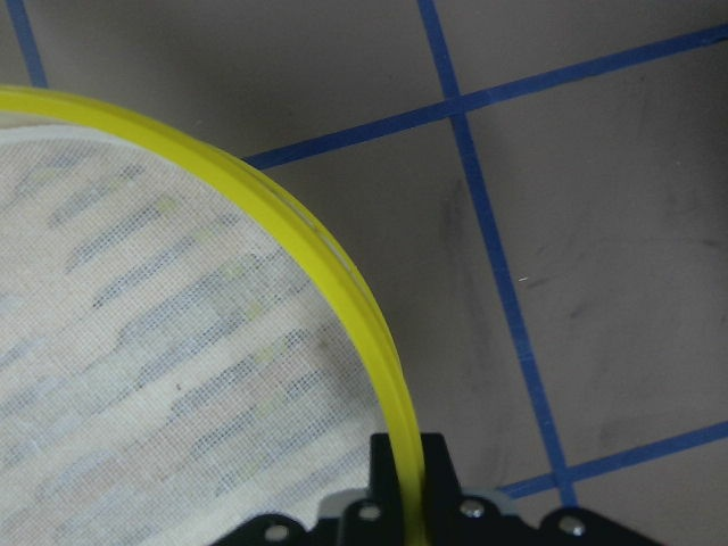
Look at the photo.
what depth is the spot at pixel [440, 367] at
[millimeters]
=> It's 322 millimeters away.
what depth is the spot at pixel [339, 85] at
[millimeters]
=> It's 321 millimeters away.
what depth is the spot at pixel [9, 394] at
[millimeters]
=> It's 167 millimeters away.
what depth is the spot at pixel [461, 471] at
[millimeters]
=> It's 323 millimeters away.
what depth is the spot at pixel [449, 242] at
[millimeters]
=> It's 322 millimeters away.
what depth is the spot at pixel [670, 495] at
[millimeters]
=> It's 324 millimeters away.
